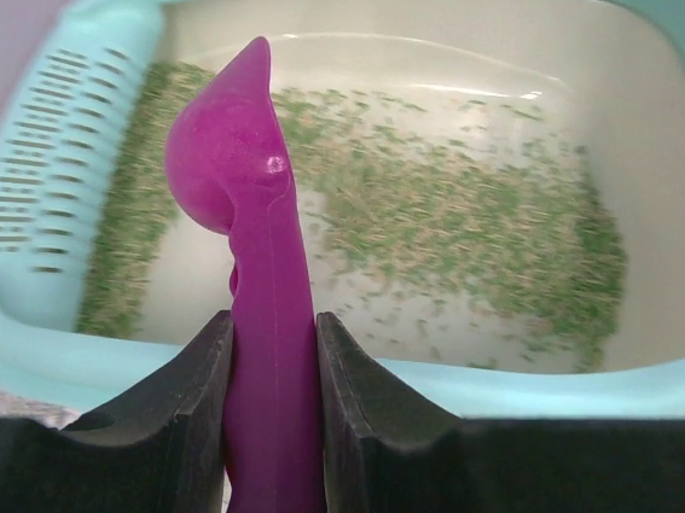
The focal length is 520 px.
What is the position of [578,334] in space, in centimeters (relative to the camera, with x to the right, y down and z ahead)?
(16.8, 5.6, 39.1)

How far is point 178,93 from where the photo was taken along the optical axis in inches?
17.27

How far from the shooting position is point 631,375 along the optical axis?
0.705 feet

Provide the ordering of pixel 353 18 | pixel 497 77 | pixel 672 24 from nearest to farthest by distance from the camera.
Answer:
1. pixel 672 24
2. pixel 353 18
3. pixel 497 77

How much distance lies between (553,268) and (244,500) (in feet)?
1.16

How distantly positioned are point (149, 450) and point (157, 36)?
1.310 feet

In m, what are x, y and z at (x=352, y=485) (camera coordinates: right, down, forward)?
(0.001, 0.031, 0.070)

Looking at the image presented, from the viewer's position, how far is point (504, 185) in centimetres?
43.5

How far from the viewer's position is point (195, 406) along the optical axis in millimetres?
77

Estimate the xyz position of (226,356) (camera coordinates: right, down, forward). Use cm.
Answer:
(-2.5, 2.2, 11.1)

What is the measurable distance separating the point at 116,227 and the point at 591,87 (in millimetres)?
386

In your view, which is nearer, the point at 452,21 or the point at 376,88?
the point at 452,21

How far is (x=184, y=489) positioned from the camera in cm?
6.5

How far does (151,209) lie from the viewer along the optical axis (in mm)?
412

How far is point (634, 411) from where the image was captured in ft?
0.69

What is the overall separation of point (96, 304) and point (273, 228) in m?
0.28

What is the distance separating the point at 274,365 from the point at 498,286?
1.013 feet

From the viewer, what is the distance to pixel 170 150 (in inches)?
7.48

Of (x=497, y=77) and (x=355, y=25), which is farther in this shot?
(x=497, y=77)

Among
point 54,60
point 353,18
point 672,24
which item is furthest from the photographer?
point 353,18

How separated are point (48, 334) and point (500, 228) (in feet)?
1.08

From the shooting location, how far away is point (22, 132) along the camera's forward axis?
33.0 centimetres

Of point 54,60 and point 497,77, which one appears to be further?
point 497,77
